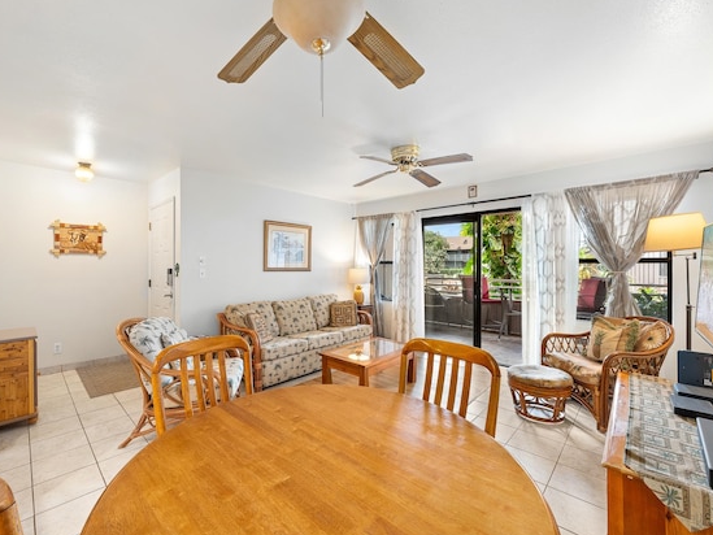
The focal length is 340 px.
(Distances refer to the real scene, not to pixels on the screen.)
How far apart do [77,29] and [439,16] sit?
1737 mm

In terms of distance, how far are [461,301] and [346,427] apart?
4104 millimetres

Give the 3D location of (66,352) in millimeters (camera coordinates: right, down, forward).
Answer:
(-3516, 1028, 3833)

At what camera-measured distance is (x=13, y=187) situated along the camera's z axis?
347cm

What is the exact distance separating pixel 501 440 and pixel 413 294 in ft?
9.02

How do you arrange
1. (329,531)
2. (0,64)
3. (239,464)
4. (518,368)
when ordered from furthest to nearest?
(518,368)
(0,64)
(239,464)
(329,531)

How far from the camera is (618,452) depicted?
138 centimetres

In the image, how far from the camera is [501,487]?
902 millimetres

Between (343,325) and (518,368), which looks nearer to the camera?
(518,368)

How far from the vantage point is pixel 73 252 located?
385 centimetres

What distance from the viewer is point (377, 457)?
1019mm

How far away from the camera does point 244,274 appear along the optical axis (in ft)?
14.3

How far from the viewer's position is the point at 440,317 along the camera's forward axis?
5.29 m

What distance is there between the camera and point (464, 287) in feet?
16.2

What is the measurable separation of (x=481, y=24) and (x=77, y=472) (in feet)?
11.2

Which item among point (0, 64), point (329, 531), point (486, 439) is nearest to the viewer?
point (329, 531)

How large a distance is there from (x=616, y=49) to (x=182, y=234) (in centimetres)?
391

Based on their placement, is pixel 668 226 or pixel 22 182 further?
pixel 22 182

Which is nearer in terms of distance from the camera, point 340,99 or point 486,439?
point 486,439

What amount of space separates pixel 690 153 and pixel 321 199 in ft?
13.9

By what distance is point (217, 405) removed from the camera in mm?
1364

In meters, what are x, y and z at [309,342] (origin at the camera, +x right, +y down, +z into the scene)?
(-0.57, 0.88, 3.92)

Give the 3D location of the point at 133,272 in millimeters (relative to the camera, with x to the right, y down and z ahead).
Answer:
(-3034, 61, 4350)
